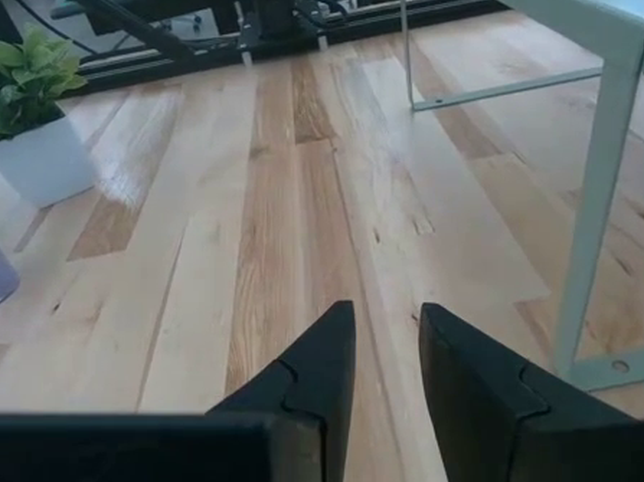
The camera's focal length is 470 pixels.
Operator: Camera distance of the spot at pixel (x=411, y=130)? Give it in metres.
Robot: 0.42 m or so.
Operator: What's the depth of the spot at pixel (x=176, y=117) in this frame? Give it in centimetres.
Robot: Approximately 55 cm.
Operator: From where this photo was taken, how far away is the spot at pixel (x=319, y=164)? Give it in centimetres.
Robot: Roughly 40 cm from the viewpoint.
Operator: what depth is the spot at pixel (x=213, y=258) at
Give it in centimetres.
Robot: 33 cm from the camera.
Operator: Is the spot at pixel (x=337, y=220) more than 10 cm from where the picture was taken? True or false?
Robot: True
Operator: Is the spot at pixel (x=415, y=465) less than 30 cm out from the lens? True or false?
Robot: True
